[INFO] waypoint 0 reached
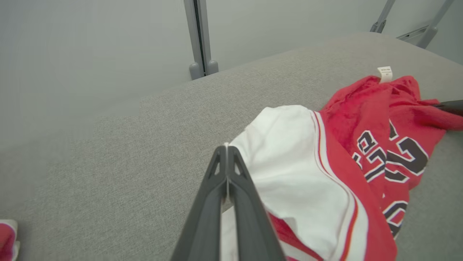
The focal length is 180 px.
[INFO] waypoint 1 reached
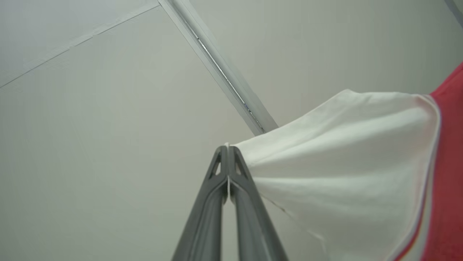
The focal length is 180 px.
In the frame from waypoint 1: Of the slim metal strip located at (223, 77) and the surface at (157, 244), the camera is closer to the surface at (157, 244).
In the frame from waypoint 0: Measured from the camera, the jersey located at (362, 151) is 20 cm away.
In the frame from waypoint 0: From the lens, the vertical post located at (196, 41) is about 60 cm away.
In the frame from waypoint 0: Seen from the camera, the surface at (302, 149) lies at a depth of 16 cm.
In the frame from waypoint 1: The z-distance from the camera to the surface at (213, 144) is 48 cm.
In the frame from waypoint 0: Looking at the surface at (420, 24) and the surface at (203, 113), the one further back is the surface at (420, 24).
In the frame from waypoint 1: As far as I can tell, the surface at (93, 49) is 45 cm from the camera.
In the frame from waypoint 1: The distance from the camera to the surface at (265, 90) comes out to 51 cm.
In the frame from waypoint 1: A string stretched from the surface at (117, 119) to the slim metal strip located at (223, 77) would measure 30 cm.
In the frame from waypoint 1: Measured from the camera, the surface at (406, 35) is 63 cm away.
